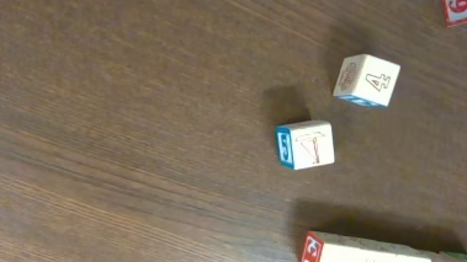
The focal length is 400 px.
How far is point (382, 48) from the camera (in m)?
0.312
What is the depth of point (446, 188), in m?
0.334
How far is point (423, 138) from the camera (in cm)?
32.6
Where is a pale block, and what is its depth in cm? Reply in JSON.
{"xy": [303, 138], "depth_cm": 28.2}
